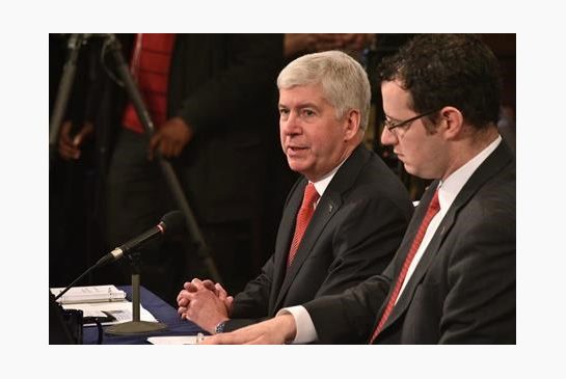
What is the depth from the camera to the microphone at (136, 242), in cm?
658.2
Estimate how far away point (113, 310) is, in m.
7.21
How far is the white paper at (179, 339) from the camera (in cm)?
660.9
